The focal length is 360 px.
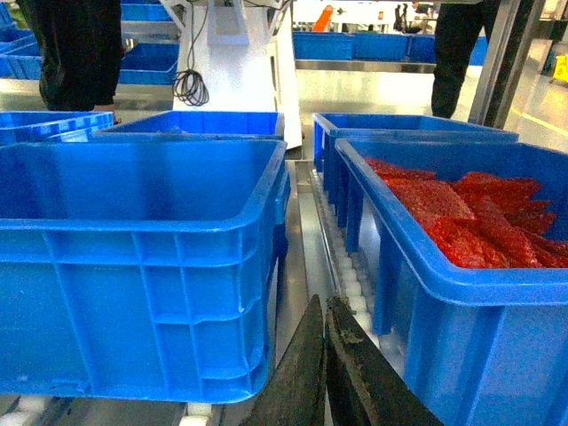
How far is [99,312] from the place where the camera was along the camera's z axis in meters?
0.265

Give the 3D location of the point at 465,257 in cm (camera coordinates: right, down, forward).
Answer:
(17.0, 3.7, 34.6)

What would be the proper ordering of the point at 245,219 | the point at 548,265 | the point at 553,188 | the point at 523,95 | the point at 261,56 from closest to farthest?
1. the point at 245,219
2. the point at 548,265
3. the point at 553,188
4. the point at 523,95
5. the point at 261,56

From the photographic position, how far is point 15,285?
0.259 meters

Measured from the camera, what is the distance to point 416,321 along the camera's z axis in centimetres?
25.1

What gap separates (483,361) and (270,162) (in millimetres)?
284

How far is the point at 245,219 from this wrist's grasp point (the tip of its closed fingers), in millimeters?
146

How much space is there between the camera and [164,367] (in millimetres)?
277

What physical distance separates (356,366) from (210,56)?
4.484ft

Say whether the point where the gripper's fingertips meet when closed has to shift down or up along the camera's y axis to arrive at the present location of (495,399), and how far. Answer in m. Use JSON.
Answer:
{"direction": "down", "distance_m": 0.099}

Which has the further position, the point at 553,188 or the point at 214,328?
the point at 553,188

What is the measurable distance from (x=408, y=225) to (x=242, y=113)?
2.880 feet

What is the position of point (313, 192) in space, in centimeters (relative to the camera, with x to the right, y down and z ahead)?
(5.2, -6.3, 79.8)

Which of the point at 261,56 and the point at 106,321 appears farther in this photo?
the point at 261,56

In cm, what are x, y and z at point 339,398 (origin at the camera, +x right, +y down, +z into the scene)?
(1.0, 3.7, 7.4)

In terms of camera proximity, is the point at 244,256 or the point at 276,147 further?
the point at 276,147

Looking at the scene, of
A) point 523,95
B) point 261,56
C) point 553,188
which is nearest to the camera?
point 553,188

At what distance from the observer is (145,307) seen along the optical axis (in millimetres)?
259

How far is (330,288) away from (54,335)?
36.7 cm

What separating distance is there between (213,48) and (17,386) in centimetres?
121.0

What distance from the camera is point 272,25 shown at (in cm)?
122.1

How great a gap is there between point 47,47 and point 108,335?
1.530 m

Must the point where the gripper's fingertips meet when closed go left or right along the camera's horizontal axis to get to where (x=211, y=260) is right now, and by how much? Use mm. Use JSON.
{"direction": "left", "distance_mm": 62}

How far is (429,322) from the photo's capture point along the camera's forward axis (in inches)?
9.44

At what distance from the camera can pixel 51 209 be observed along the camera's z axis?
23.11 inches

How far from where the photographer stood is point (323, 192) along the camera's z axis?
76.7cm

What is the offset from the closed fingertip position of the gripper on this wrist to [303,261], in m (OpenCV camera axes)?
(0.014, 0.048, 0.516)
